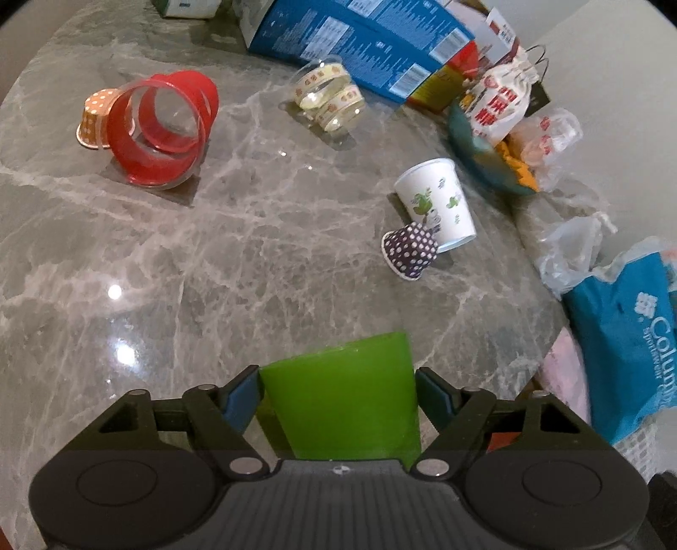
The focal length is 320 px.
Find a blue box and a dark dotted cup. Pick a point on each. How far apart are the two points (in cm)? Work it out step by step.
Blue box: at (364, 42), depth ≈ 33.4 cm
Dark dotted cup: at (408, 252), depth ≈ 24.8 cm
Difference across the image ≈ 32.5 cm
Depth difference = 33.4 − 24.8 = 8.6 cm
Total distance = √(difference across the image² + depth difference²) = √(32.5² + 8.6²) = 33.6 cm
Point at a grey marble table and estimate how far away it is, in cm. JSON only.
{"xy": [254, 236], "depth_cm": 19.8}
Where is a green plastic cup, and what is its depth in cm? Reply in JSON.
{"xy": [343, 402], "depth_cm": 11.5}
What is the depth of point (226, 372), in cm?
15.4
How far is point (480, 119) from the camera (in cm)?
41.7
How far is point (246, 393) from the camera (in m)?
0.11
